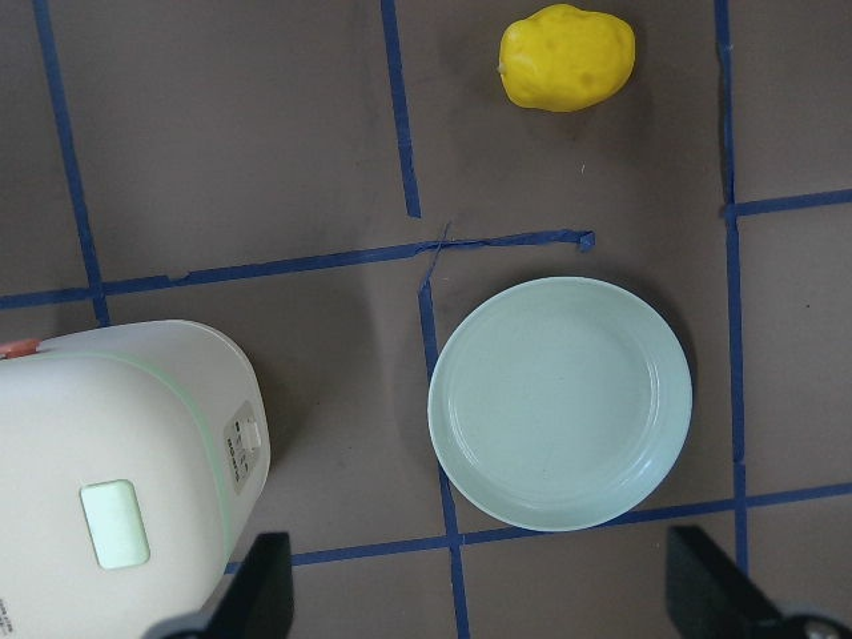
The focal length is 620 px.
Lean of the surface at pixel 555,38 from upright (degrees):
80°
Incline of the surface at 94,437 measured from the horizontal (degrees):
12°
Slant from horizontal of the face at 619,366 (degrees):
5°
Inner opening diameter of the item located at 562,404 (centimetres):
19 cm
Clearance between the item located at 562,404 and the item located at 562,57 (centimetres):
12 cm
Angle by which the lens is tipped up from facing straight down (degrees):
10°
